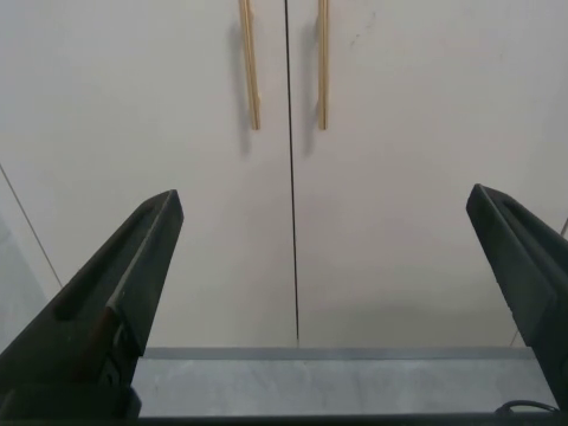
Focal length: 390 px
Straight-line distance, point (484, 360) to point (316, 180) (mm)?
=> 558 mm
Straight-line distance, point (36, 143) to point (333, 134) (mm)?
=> 374 mm
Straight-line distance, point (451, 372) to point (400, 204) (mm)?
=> 433 mm
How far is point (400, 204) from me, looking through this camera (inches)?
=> 20 in
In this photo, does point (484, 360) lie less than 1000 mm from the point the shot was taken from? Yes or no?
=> yes
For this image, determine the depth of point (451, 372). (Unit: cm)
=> 74 cm
